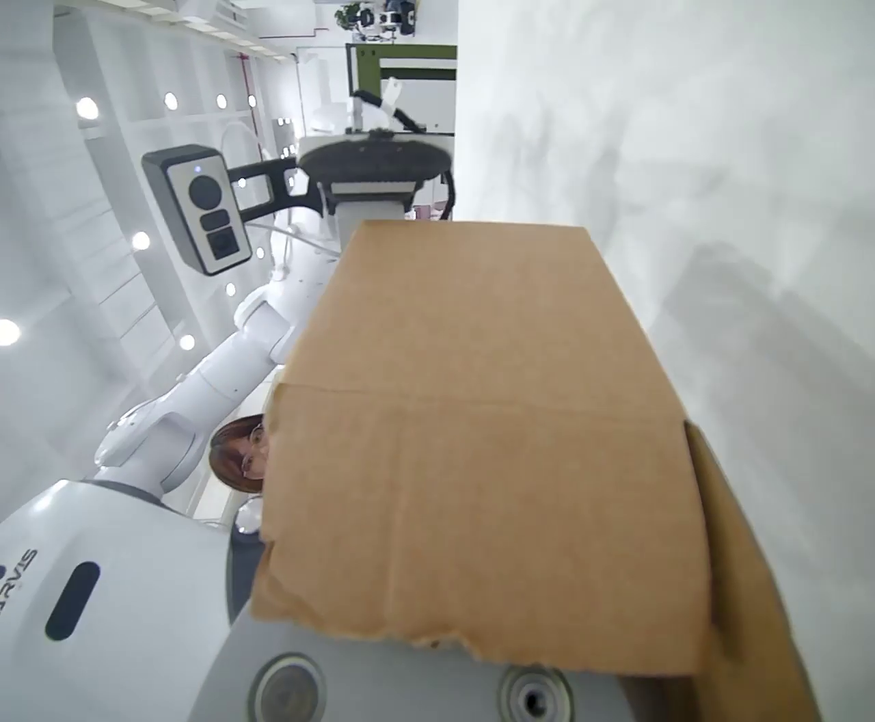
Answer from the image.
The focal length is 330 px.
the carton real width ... 81 mm.
